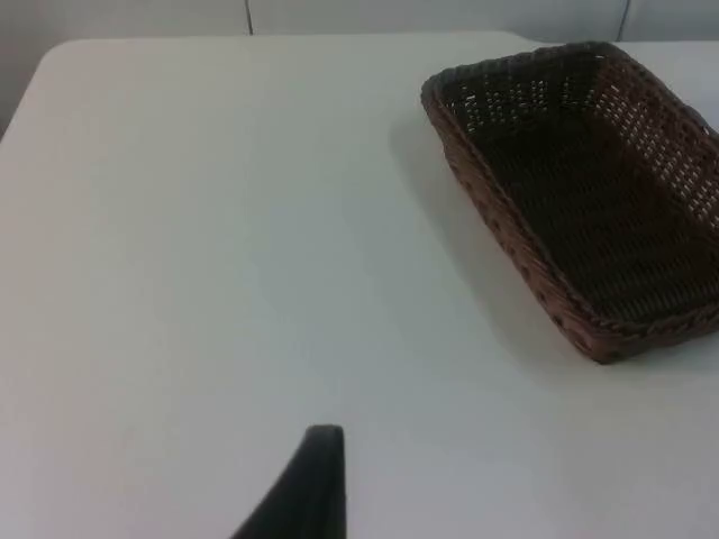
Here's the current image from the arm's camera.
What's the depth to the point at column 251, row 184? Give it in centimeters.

58.0 cm

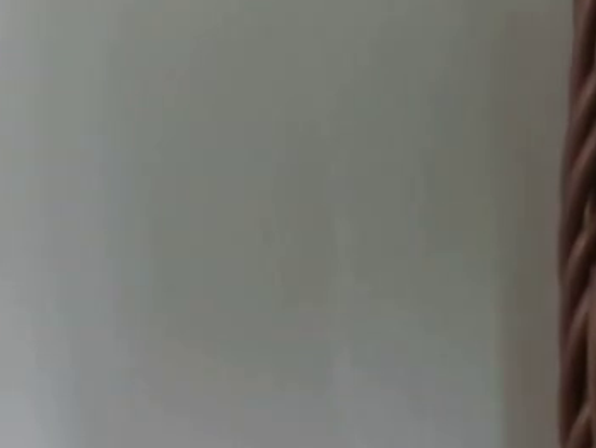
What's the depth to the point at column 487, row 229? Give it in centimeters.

20.8 cm

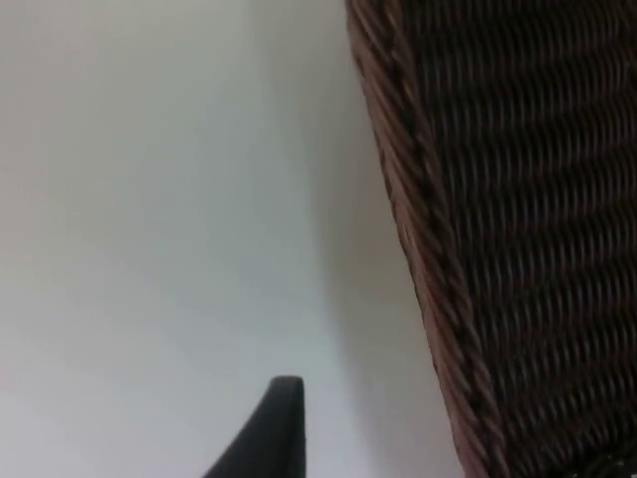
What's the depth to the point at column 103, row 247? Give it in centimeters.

23.6 cm

